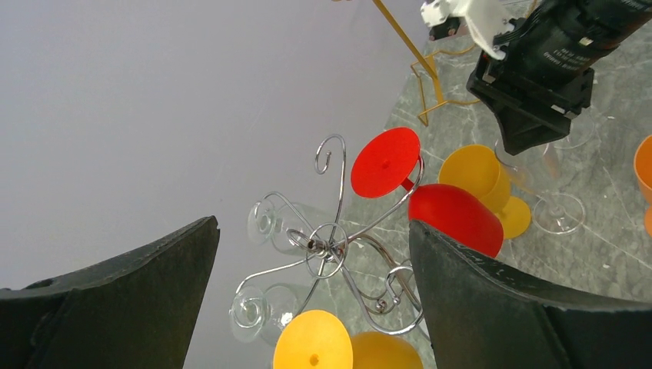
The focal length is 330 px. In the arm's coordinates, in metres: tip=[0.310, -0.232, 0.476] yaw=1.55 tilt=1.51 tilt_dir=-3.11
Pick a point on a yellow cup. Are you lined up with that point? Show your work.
Yellow cup: at (471, 171)
Going straight down, the gripper lands at: (546, 352)
Offset right in the image: about 0.002 m
Offset up in the image: about 0.225 m
Image right, in the arm's axes = (cos(yaw), sin(yaw)) = (cos(1.55), sin(1.55)) = (0.021, 1.000)
Image up, in the arm's axes = (-sin(yaw), cos(yaw)) = (-1.000, 0.021)
Move = offset right * image right + offset up * image up = 0.002 * (0.021, 1.000) + 0.225 * (-1.000, 0.021) = (-0.225, 0.007) m
Goal = tip + move = (0.310, -0.232) + (-0.225, 0.007) = (0.085, -0.225) m
Distance to move = sqrt((-0.225)^2 + 0.007^2) = 0.225 m
Lined up (within 0.02 m)? 0.225 >= 0.02, so no
